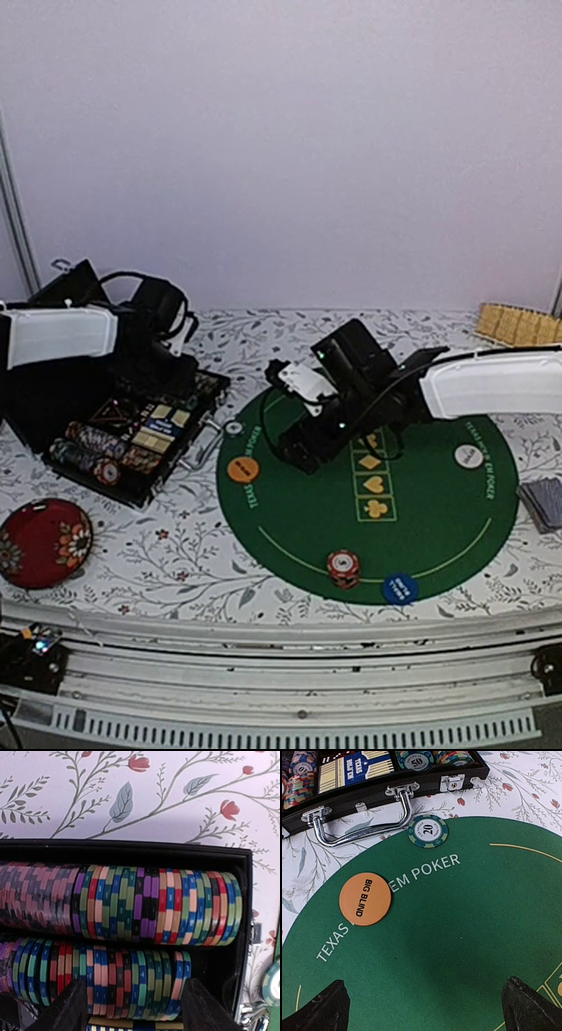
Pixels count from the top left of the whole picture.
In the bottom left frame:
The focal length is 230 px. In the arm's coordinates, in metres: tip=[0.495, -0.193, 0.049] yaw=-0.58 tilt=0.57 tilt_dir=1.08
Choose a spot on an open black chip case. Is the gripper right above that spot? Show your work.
Open black chip case: pixel (122, 845)
Where the gripper would land: (134, 987)
Offset right in the picture ≈ -0.007 m
Offset up in the picture ≈ 0.069 m
Picture right, in the arm's axes = (cos(yaw), sin(yaw)) = (cos(-0.58), sin(-0.58)) = (0.836, -0.548)
Picture up, in the arm's axes = (-sin(yaw), cos(yaw)) = (0.548, 0.836)
Move = offset right × picture right + offset up × picture up = -0.007 × (0.836, -0.548) + 0.069 × (0.548, 0.836) = (0.032, 0.062) m
Goal = tip + move = (0.495, -0.193) + (0.032, 0.062) = (0.527, -0.131) m
Distance to move = √(0.032² + 0.062²) = 0.070 m
Lined up (within 0.02 m)? 0.070 ≥ 0.02, so no
